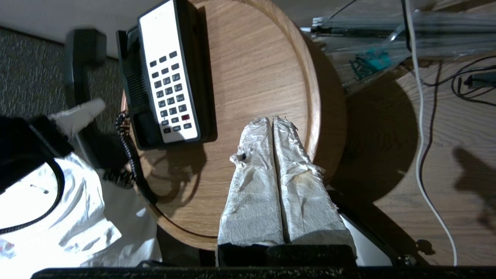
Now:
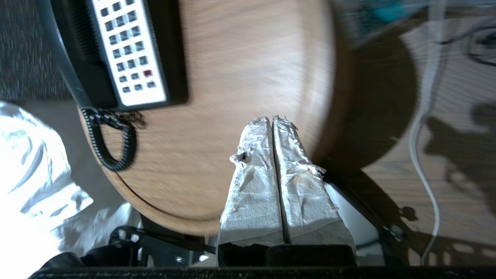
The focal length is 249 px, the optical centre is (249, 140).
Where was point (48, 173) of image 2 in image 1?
[86, 208]
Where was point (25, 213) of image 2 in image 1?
[63, 246]
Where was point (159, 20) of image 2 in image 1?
[195, 79]
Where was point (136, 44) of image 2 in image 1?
[178, 96]
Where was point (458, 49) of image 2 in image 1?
[446, 90]
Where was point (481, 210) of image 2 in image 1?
out of view
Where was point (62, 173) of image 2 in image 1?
[97, 208]
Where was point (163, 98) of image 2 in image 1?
[196, 135]
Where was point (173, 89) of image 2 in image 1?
[203, 126]
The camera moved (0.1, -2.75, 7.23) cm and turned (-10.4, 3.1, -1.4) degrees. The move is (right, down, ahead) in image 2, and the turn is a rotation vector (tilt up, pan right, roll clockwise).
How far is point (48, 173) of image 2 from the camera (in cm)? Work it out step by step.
In image 1: (86, 208)
Lens distortion: small
Corrected for the turn = (86, 208) rotated by (10.4, -3.1, 1.4) degrees = (70, 159)
Disparity in x = 70 − 48 = 22 px
Pixels from centre = 70 − 249 = -179 px
Depth = (focal length × move right − pixels from centre × move ahead) ÷ disparity = (249 × 0.1 − (-179) × 7.23) ÷ 22 = (24.9 − (-1294.17)) ÷ 22 = 1319.07 ÷ 22 = 60.0 cm
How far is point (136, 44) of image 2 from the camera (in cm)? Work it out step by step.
In image 1: (178, 96)
Lens distortion: small
Corrected for the turn = (178, 96) rotated by (10.4, -3.1, 1.4) degrees = (161, 44)
Disparity in x = 161 − 136 = 25 px
Pixels from centre = 161 − 249 = -88 px
Depth = (focal length × move right − pixels from centre × move ahead) ÷ disparity = (249 × 0.1 − (-88) × 7.23) ÷ 25 = (24.9 − (-636.24)) ÷ 25 = 661.14 ÷ 25 = 26.4 cm
